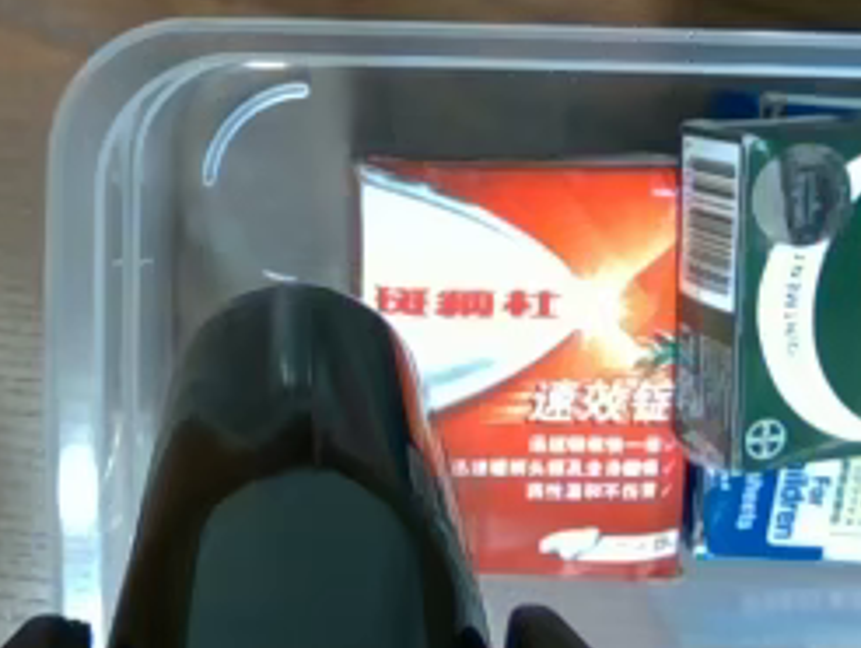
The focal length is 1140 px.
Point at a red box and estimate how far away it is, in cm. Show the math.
Position in the image: (516, 264)
Endpoints: (517, 166), (527, 572)
Apparent size = √((527 - 517)² + (572 - 166)²) = 406 px
Actual size ≈ 8.4 cm
Distance from the camera = focal length · actual size / apparent size = 1140 · 8.4 / 406 = 23.6 cm
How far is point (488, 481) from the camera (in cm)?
23.1
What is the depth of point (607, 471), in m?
0.230
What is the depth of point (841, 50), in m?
0.220
